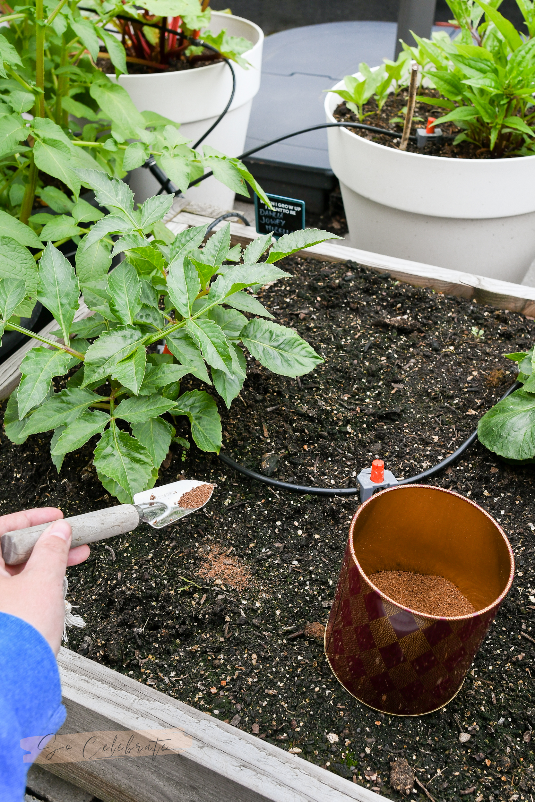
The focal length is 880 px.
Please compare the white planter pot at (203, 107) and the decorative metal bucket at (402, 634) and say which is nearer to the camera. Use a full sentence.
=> The white planter pot at (203, 107) and the decorative metal bucket at (402, 634) differ in depth, and the closer of them is the decorative metal bucket.
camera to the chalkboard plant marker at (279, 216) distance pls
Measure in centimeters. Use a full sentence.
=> Along the camera's viewing axis, the chalkboard plant marker at (279, 216) is 115.9 cm out.
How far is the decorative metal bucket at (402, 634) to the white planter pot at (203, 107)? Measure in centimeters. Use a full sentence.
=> From the decorative metal bucket at (402, 634) to the white planter pot at (203, 107) it is 94.8 cm.
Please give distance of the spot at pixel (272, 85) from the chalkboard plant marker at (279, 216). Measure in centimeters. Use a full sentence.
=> From the spot at pixel (272, 85) to the chalkboard plant marker at (279, 216) it is 78.1 cm.
